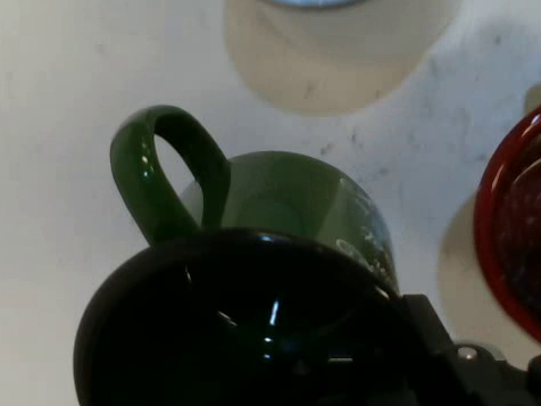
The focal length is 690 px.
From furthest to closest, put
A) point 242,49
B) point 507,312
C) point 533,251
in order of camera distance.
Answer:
1. point 242,49
2. point 533,251
3. point 507,312

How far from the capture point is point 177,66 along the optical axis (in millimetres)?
373

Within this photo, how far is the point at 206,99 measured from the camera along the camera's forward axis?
36.7 cm

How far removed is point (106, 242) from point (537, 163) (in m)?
0.223

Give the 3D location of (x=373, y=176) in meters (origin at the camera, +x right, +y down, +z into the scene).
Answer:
(0.051, -0.013, 0.338)

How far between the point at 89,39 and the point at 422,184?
20.2 centimetres

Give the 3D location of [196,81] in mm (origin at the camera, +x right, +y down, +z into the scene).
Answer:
(-40, -65, 369)

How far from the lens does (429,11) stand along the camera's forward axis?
0.326 m

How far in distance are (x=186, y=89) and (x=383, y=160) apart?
11.3 centimetres

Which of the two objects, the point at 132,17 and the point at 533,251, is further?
the point at 132,17

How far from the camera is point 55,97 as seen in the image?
393 mm

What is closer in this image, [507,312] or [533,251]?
[507,312]

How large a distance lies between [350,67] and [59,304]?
203 mm

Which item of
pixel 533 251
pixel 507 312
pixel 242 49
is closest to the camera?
pixel 507 312

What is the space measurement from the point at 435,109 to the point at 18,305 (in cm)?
25.1

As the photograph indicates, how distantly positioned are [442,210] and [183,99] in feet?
0.486

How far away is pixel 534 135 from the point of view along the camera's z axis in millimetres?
243

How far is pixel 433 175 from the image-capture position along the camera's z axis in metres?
0.329

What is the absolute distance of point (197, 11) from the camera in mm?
373

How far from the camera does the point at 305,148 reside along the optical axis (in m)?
0.349

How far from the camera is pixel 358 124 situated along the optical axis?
0.342 meters

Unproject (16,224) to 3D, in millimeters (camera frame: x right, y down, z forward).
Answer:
(-144, 12, 394)

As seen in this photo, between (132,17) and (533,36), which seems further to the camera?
(132,17)
